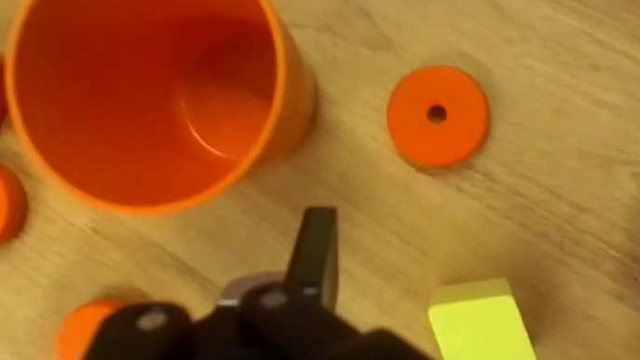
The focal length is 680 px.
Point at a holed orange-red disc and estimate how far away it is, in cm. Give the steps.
Pixel: (439, 113)
Edges: (387, 117), (488, 117)
Size in the image = 488 − 387 = 101 px
Physical size ≈ 3.6 cm
Distance = focal length × physical size / size in the image = 680 × 3.6 / 101 = 24.2 cm
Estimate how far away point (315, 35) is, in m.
0.261
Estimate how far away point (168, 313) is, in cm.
10.8
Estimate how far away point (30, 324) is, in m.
0.274
